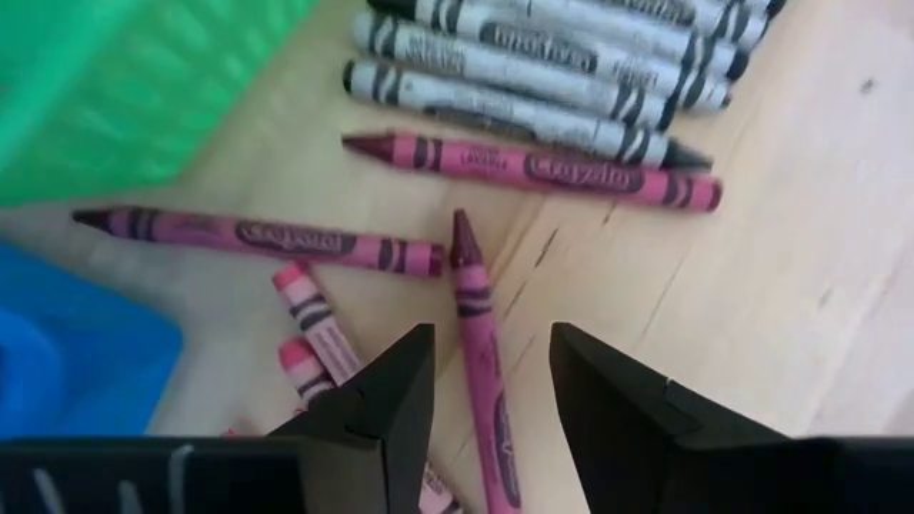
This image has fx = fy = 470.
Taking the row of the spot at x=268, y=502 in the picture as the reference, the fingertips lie above it.
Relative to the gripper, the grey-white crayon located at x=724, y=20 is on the right.
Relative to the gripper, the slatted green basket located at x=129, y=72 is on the left.
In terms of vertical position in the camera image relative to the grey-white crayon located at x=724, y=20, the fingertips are further down.
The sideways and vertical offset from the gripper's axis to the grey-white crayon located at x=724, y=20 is 0.05m to the right and 0.07m up.
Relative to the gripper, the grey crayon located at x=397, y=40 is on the left.
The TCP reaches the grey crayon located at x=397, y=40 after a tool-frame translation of 0.02m to the left, 0.07m up and 0.03m forward.
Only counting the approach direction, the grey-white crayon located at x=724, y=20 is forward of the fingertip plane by 0.03m.
